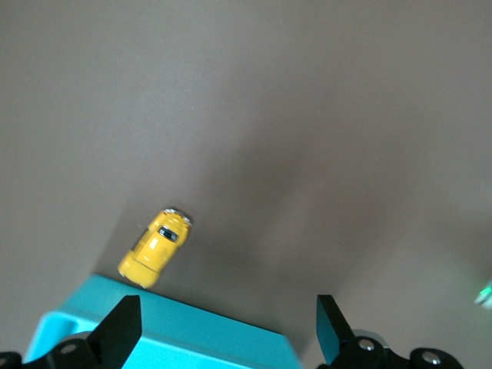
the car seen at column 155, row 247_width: 4.5cm
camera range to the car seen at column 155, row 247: 36.4cm
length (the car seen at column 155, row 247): 10.4cm
